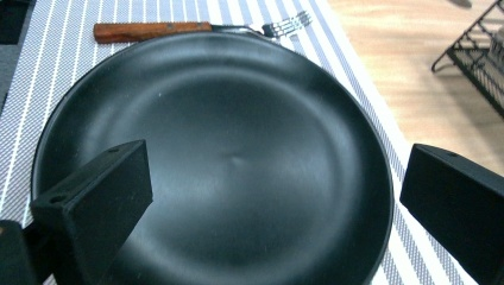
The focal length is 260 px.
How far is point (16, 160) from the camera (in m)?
0.160
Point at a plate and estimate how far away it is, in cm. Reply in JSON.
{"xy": [238, 154], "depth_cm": 18.1}
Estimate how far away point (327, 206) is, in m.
0.171
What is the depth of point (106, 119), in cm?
17.0
